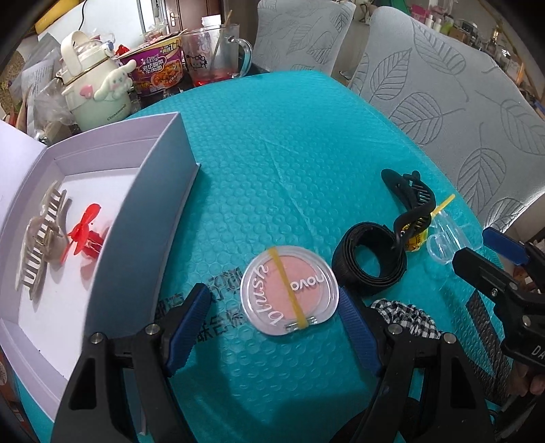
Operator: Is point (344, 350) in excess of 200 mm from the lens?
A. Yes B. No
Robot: B
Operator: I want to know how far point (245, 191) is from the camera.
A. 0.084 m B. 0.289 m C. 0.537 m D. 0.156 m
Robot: D
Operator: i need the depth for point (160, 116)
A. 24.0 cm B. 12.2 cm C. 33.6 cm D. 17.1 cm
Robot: B
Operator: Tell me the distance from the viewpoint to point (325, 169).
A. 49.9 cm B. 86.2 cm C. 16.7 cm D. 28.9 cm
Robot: C
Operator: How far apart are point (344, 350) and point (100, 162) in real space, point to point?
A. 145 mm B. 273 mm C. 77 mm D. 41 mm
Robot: B
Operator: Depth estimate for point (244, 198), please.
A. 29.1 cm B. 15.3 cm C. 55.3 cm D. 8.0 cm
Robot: B
